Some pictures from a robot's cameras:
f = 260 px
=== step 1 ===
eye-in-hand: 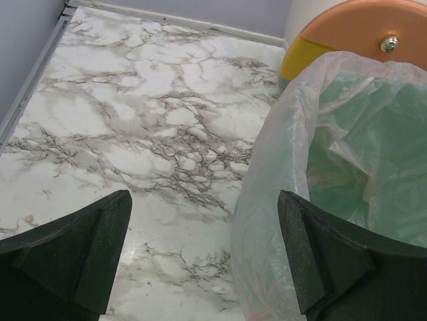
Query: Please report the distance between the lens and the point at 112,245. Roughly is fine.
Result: Estimated at 0.12 meters.
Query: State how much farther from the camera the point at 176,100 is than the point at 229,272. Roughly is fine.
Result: It's 0.12 meters farther away.
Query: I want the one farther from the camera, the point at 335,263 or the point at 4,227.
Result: The point at 4,227 is more distant.
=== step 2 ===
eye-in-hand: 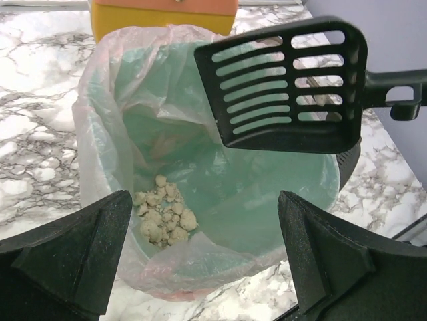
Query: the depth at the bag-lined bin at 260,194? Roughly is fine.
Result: Looks like 0.34 meters.
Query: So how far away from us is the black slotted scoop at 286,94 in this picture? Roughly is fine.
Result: The black slotted scoop at 286,94 sits about 0.21 meters away.
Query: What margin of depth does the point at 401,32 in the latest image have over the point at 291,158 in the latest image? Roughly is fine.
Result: That's about 0.36 meters.
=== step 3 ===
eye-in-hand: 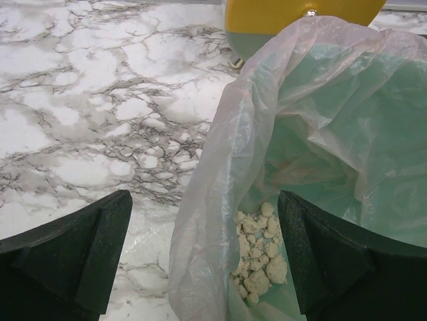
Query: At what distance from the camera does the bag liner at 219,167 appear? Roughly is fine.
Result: Roughly 0.14 meters from the viewpoint.
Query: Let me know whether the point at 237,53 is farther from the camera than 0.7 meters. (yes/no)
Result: no
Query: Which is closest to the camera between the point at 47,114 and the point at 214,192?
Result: The point at 214,192 sits closer.
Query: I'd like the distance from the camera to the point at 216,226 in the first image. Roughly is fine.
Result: Somewhere near 0.41 meters.
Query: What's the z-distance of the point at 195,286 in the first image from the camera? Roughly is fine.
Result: Somewhere near 0.37 meters.
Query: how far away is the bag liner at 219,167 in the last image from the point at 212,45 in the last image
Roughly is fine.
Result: Estimated: 0.43 meters.
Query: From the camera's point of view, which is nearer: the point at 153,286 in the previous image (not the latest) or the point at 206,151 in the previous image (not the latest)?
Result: Pretty sure it's the point at 153,286 in the previous image (not the latest).
